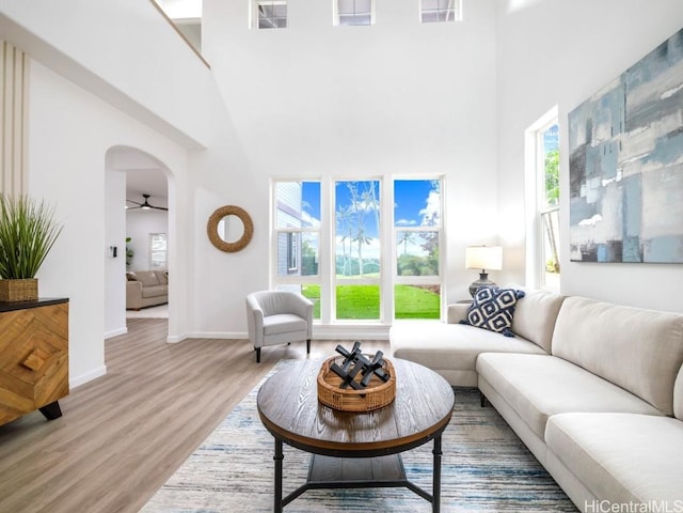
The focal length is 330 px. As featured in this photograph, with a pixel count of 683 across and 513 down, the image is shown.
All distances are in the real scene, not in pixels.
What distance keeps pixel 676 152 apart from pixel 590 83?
3.57 ft

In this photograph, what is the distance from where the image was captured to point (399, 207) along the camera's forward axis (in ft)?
15.1

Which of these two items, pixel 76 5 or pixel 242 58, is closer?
pixel 76 5

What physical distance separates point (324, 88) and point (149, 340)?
4225mm

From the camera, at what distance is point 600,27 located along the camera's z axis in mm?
2420

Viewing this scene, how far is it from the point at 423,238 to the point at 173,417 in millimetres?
3544

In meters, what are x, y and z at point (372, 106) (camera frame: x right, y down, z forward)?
(0.43, -2.06, 4.48)

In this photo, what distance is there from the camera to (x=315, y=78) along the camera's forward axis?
4539 mm

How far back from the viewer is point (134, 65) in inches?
125

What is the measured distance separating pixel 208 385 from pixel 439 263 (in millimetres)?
3210

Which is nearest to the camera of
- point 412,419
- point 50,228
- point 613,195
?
point 412,419

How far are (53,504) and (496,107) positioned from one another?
5404mm

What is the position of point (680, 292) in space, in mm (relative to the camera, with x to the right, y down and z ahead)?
(1880, 198, 1812)

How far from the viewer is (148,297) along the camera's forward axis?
7.43 metres

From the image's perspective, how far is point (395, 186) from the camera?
15.1ft

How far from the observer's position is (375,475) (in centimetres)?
154

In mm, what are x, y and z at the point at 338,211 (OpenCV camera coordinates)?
(-38, -649, 4676)

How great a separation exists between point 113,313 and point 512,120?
19.7 feet

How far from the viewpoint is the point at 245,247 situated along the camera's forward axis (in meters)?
4.54

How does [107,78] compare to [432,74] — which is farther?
[432,74]

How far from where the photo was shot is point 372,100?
4.48 m

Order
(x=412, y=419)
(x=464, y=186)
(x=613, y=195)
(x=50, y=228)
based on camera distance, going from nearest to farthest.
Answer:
(x=412, y=419) → (x=613, y=195) → (x=50, y=228) → (x=464, y=186)

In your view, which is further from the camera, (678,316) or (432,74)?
(432,74)
